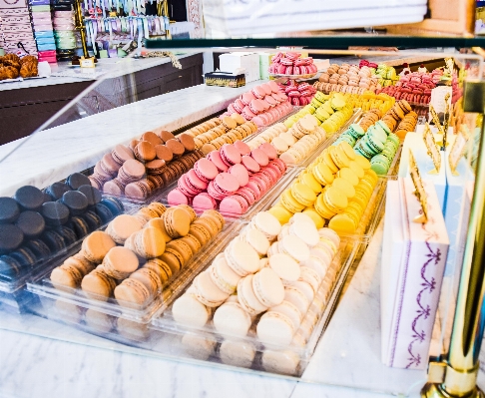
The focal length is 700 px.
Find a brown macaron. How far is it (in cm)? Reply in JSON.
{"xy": [120, 262], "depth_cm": 86.9}
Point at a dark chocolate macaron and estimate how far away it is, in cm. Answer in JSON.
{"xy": [29, 198], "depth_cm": 95.5}
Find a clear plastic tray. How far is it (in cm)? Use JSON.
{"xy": [133, 310], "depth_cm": 83.7}
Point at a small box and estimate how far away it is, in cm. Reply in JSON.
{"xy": [410, 275], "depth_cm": 69.1}
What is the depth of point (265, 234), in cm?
91.7
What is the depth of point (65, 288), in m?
0.88
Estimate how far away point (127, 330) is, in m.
0.83
